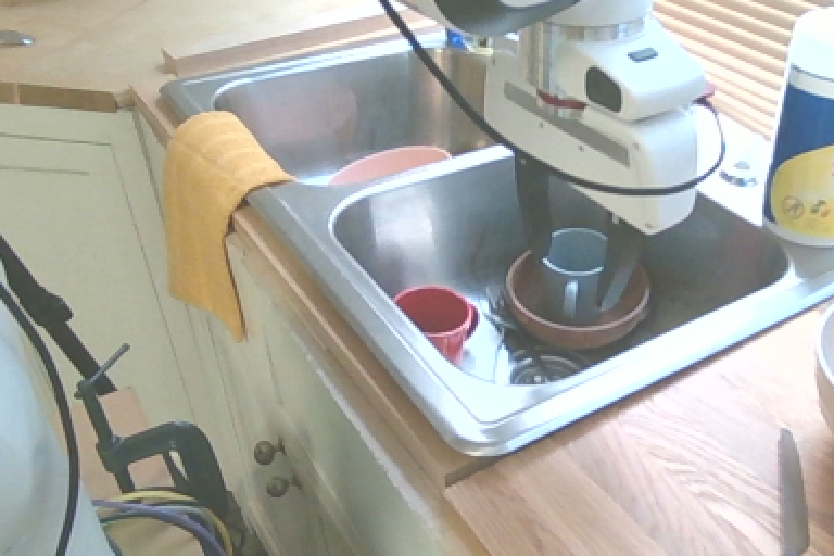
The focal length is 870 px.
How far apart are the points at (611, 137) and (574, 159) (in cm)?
4.4
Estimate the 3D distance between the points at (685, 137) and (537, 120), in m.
0.13
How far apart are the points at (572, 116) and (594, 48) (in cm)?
6.9
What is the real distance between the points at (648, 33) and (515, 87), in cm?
12.4
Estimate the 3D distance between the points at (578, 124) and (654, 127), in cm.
7.5
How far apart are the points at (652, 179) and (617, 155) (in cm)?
4.0
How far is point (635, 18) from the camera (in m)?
0.53
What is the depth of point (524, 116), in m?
0.63
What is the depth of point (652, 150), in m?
0.52
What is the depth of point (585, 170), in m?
0.59
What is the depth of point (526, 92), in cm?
62.5
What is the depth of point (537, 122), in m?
0.62
